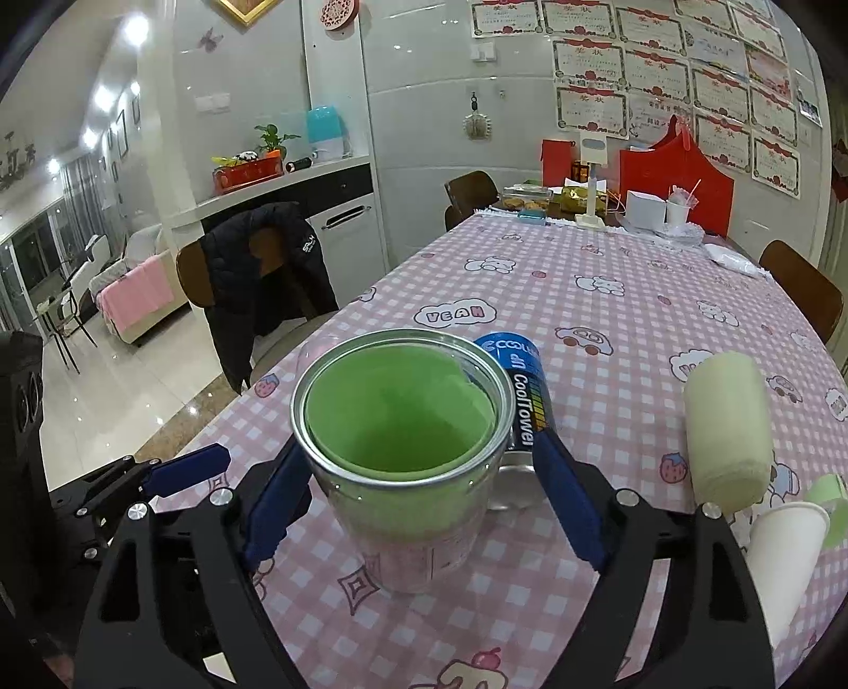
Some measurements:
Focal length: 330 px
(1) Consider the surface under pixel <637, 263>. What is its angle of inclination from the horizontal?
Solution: about 0°
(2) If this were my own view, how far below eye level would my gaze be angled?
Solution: about 36°
